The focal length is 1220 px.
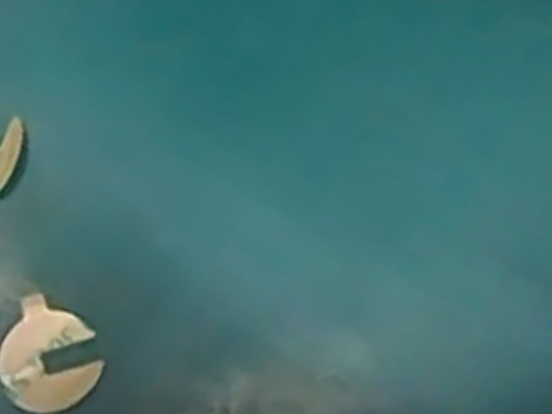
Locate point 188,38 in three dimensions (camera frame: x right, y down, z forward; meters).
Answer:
(-0.016, -0.031, 0.224)

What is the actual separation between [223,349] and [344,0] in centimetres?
6.9

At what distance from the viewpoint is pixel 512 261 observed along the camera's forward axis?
0.733 feet

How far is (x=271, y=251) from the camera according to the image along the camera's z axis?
220mm

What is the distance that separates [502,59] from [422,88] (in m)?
0.016

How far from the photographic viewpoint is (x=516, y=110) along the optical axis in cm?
22.8

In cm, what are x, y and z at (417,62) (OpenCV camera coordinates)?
(2.6, -2.7, 22.8)

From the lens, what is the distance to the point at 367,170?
225 mm

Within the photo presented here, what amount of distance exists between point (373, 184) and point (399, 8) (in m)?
0.034

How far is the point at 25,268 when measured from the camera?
0.214 m

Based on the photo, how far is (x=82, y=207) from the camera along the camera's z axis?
21.7 centimetres

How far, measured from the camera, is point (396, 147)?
225 millimetres

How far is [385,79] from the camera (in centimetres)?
22.7

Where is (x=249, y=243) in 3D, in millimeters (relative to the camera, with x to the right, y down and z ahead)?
(-5, 7, 220)

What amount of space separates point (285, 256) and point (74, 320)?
0.039 m

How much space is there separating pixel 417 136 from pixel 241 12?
0.131 feet

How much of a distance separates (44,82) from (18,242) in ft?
0.096

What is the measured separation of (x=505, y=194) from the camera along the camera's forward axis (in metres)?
0.226
